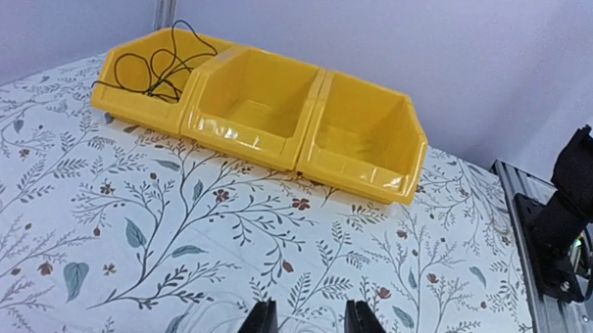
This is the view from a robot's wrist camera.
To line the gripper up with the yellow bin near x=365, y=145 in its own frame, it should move 7.2 cm right and 10.4 cm down.
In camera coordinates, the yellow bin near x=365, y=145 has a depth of 44.6 cm.
